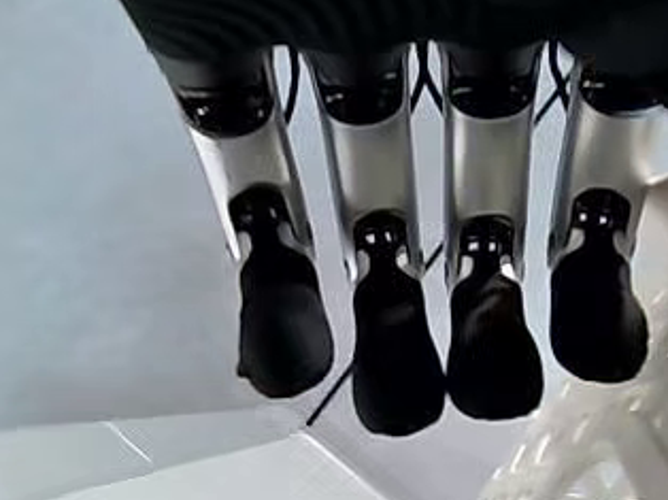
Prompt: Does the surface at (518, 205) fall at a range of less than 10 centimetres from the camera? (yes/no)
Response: No.

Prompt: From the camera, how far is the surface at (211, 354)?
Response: 55.6 centimetres or so.

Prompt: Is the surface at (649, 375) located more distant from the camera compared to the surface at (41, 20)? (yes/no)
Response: No.

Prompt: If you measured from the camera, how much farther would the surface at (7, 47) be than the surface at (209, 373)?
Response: Something like 8.4 centimetres.

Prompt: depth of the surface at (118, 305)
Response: I'd say 57.6 centimetres.

